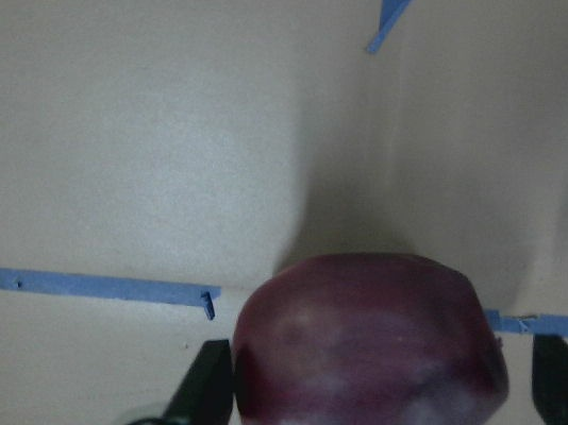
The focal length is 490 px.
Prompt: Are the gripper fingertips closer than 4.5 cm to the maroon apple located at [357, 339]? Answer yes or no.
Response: Yes

